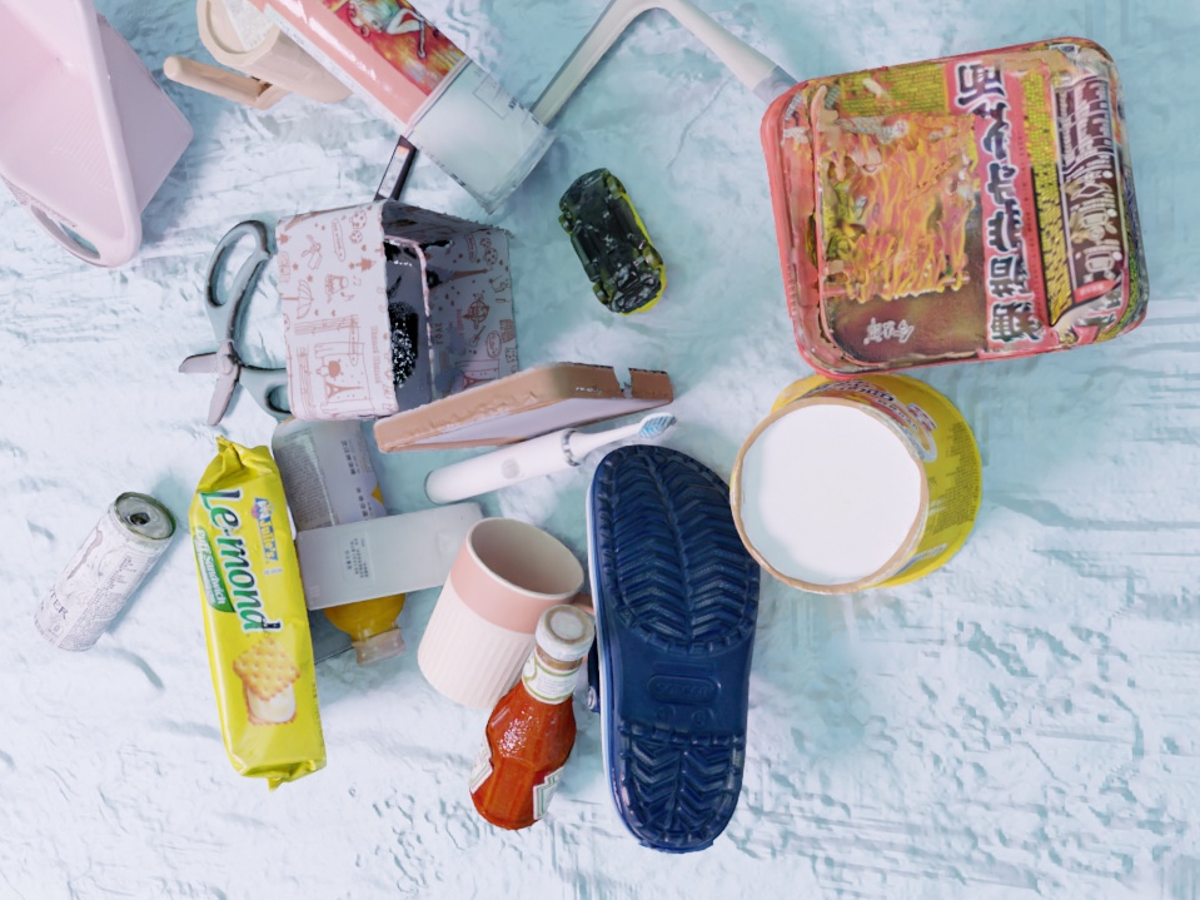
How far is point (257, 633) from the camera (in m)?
0.78
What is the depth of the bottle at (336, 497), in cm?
84.9
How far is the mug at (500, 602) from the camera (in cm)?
78.5
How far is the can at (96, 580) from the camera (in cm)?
96.8
